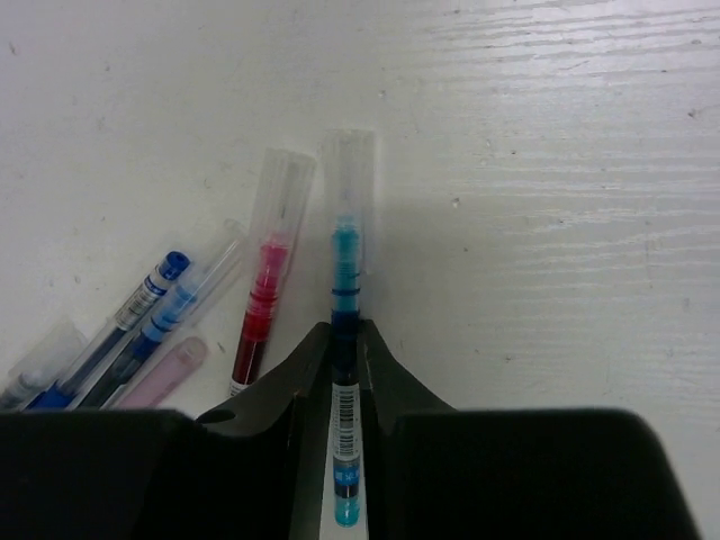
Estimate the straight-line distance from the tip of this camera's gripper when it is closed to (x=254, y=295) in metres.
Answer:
0.033

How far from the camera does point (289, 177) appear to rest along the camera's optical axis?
0.469ft

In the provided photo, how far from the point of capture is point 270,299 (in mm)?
149

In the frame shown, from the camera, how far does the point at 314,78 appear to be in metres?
0.134

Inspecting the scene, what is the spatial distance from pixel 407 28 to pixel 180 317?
12.1cm

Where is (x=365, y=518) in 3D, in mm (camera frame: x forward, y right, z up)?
(168, 1, -93)

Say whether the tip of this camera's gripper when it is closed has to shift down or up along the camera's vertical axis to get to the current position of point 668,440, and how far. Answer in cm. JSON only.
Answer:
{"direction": "down", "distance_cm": 3.3}

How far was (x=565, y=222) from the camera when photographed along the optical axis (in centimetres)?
12.8

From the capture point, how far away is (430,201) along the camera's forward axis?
0.444 feet

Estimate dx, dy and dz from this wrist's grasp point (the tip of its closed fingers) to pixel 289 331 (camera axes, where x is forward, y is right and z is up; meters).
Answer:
(0.007, -0.020, -0.001)

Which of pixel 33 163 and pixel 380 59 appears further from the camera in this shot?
pixel 33 163

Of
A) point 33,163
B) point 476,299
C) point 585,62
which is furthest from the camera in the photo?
point 33,163

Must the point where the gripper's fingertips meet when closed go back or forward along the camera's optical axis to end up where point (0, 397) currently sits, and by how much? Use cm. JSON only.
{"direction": "forward", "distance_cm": 4.2}

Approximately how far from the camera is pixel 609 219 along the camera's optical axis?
0.126 metres

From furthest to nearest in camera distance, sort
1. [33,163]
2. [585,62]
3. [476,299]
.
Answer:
[33,163], [476,299], [585,62]

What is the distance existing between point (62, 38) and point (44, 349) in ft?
0.394

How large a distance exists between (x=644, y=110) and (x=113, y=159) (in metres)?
0.168

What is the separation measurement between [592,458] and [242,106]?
0.457ft

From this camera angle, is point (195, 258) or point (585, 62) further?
point (195, 258)

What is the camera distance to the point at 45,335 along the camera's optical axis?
0.182 metres

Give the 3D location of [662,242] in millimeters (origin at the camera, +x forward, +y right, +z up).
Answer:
(124, 85, 9)

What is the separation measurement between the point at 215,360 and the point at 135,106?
0.093 metres

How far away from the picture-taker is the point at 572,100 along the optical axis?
121 mm

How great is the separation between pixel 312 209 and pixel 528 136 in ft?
0.224

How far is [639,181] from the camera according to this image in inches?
4.79

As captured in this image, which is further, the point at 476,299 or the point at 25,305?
the point at 25,305

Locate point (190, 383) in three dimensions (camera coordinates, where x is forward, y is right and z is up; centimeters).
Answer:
(17.0, -6.6, -4.2)
